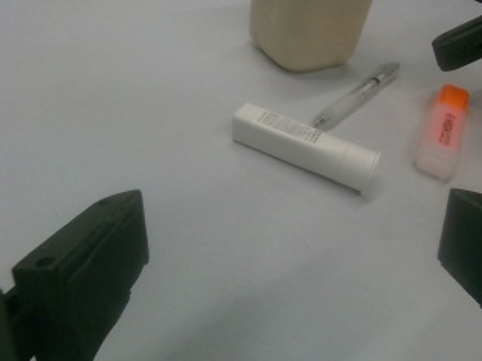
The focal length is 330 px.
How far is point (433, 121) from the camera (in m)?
0.240
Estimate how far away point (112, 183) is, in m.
0.177
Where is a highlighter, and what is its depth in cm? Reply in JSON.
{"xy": [440, 148], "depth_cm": 21.5}
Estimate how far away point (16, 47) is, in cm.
25.6
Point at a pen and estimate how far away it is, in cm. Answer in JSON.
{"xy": [347, 104], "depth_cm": 26.1}
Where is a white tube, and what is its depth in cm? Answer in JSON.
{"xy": [279, 136], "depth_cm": 19.4}
